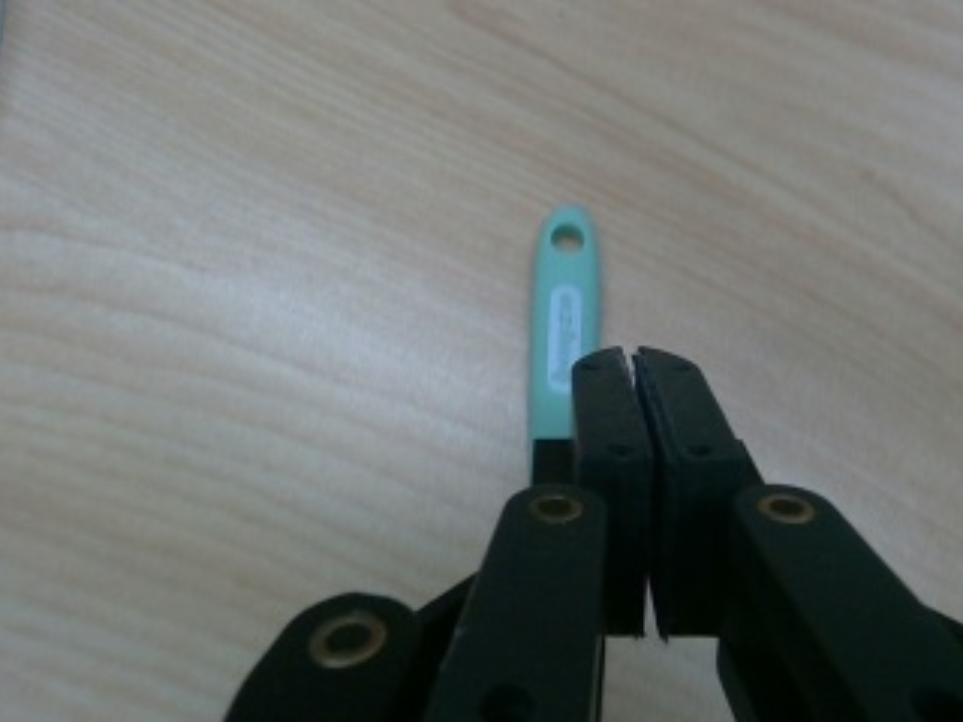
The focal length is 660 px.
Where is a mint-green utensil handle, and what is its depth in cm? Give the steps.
Location: (564, 293)
Endpoints: (531, 323), (597, 323)
Apparent size = 597 − 531 = 66 px
Real size ≈ 1.5 cm
Distance from the camera = focal length × real size / apparent size = 660 × 1.5 / 66 = 15.0 cm
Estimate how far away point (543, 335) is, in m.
0.145
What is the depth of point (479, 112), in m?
0.163
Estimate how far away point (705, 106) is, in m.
0.168
